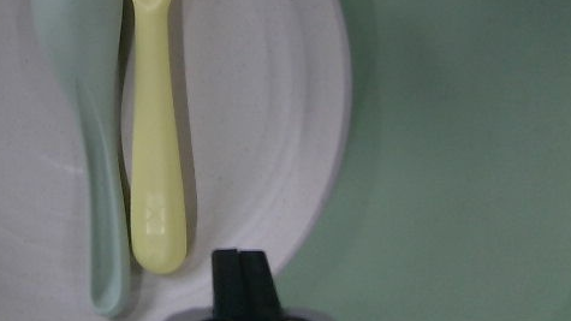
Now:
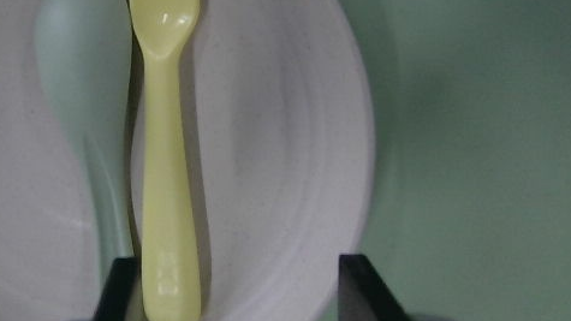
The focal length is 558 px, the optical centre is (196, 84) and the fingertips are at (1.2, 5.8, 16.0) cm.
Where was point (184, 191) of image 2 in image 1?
[171, 136]
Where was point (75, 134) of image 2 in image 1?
[67, 82]
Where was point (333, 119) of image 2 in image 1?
[313, 67]
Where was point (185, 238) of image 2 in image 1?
[172, 180]
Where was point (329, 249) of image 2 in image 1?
[308, 190]
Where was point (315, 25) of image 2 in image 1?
out of view
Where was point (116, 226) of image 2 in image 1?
[106, 171]
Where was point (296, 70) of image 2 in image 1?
[279, 22]
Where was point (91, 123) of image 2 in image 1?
[84, 69]
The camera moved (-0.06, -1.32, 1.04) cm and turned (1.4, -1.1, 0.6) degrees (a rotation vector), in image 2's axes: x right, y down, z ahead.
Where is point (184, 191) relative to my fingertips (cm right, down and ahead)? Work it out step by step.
Match in image 1: (171, 136)
Lens distortion: small
Corrected for the turn = (171, 136) rotated by (-1.4, 1.1, -0.6) degrees = (182, 150)
Disparity in y = 150 − 191 = -41 px
Pixels from centre = 150 − 84 = 66 px
Depth = (focal length × move down − pixels from centre × move ahead) / disparity = (558 × (-1.32) − 66 × 1.04) / (-41) = (-736.56 − 68.64) / (-41) = -805.2 / (-41) = 19.6 cm
Right of the camera = (x − centre x) × depth / focal length = (184 − 196) × 19.6 / 558 = -0.4 cm
Down from the camera = (y − centre y) × depth / focal length = (191 − 84) × 19.6 / 558 = 3.8 cm
From the fingertips = (right, down, depth) − fingertips = (-0.4, 3.8, 19.6) − (1.2, 5.8, 16.0) = (-1.6, -2.0, 3.6) cm
Between the fingers? no
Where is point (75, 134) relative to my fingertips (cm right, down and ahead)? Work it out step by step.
Match in image 1: (67, 82)
Lens distortion: small
Corrected for the turn = (67, 82) rotated by (-1.4, 1.1, -0.6) degrees = (78, 97)
Disparity in y = 97 − 134 = -37 px
Pixels from centre = 97 − 84 = 13 px
Depth = (focal length × move down − pixels from centre × move ahead) / disparity = (558 × (-1.32) − 13 × 1.04) / (-37) = (-736.56 − 13.52) / (-37) = -750.08 / (-37) = 20.3 cm
Right of the camera = (x − centre x) × depth / focal length = (75 − 196) × 20.3 / 558 = -4.4 cm
Down from the camera = (y − centre y) × depth / focal length = (134 − 84) × 20.3 / 558 = 1.8 cm
From the fingertips = (right, down, depth) − fingertips = (-4.4, 1.8, 20.3) − (1.2, 5.8, 16.0) = (-5.6, -4.0, 4.3) cm
Between the fingers? no
